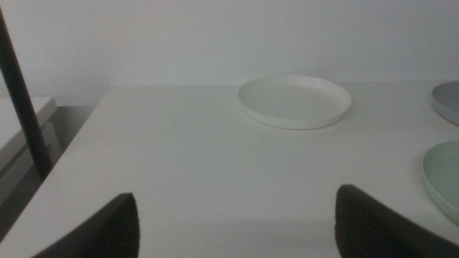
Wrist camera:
Quick sanity check: is the dark pole near [21, 97] closer than 19 cm to the end effector tips?
no
Relative to my gripper, is the mint bowl near [445, 175] on the left or the right?
right
I need the approach-axis distance from the fingertips to the mint bowl near [445, 175]. No need to be exact.
approximately 23 cm
